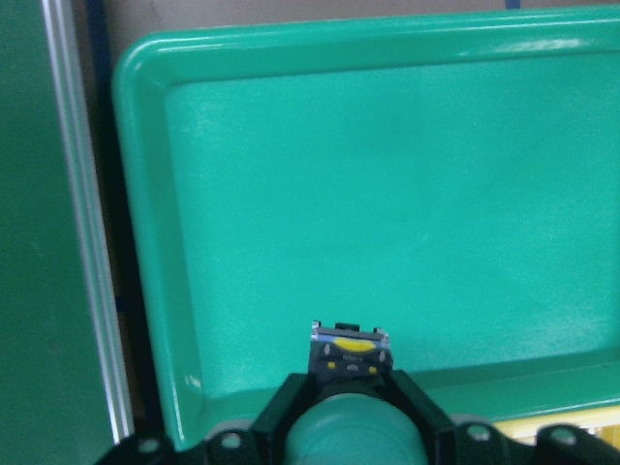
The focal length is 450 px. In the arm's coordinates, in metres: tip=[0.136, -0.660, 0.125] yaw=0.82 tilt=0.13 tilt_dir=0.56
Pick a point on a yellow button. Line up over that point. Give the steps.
Yellow button: pixel (347, 344)
Where the gripper would land: (306, 297)
Offset right in the image ~ 0.001 m
Offset up in the image ~ 0.018 m (measured parallel to the ground, though from here the point appears below the landing spot)
Image right, in the arm's axes = (cos(yaw), sin(yaw)) = (cos(0.82), sin(0.82)) = (0.682, 0.731)
Image up, in the arm's axes = (-sin(yaw), cos(yaw)) = (-0.731, 0.682)
Move = offset right * image right + offset up * image up = 0.001 * (0.682, 0.731) + 0.018 * (-0.731, 0.682) = (-0.012, 0.013) m
Target = tip + move = (0.136, -0.660) + (-0.012, 0.013) = (0.124, -0.647) m
Length of the move = sqrt((-0.012)**2 + 0.013**2) = 0.018 m
Lined up to begin with (within 0.02 m)? 0.018 < 0.02, so yes
